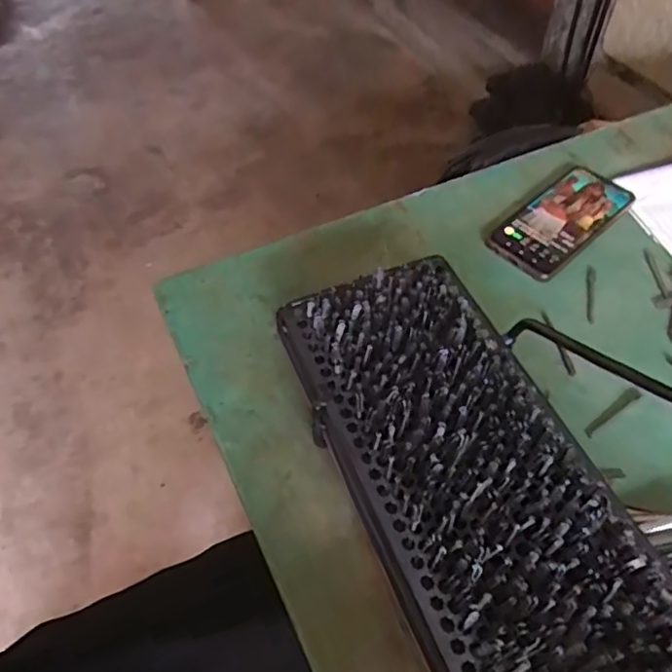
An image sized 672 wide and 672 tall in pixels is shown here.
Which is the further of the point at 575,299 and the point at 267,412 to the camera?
the point at 575,299

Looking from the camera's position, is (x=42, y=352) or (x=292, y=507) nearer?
(x=292, y=507)

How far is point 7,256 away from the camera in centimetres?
144.1

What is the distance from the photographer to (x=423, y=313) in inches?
17.02

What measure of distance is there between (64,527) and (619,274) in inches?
38.44

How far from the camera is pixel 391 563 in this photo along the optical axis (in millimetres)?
352

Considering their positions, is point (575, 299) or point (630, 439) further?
point (575, 299)

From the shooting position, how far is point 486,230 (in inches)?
23.77

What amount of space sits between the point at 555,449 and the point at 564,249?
279 millimetres

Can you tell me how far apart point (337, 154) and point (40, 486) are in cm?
108.7

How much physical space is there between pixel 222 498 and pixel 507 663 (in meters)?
0.822

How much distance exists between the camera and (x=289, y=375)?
19.10 inches

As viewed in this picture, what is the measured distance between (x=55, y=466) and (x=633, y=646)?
1054mm

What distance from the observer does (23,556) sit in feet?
3.307

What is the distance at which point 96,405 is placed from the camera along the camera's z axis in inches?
46.48

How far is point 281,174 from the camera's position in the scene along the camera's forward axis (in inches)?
61.61

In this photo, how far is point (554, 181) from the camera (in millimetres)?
637

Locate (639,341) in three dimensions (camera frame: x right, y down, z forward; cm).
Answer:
(26.9, 0.5, 52.2)

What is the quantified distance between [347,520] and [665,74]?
1.282m

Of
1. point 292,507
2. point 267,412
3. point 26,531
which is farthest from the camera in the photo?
point 26,531

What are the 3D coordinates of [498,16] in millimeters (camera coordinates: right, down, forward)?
(443, -875, 1608)

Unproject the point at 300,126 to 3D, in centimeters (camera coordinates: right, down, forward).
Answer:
(-9.4, -55.4, 155.1)

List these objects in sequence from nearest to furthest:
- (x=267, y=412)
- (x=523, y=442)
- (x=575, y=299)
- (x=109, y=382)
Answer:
(x=523, y=442)
(x=267, y=412)
(x=575, y=299)
(x=109, y=382)
